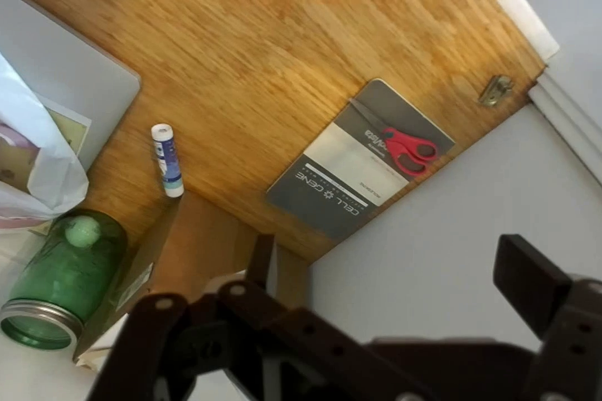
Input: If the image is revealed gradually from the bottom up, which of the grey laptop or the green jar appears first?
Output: The green jar.
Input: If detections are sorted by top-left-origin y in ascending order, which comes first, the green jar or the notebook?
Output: The notebook.
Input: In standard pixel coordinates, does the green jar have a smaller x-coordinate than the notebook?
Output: Yes.
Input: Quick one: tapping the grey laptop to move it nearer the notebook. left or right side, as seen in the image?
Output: Left.
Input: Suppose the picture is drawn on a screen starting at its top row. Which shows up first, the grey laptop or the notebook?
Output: The grey laptop.
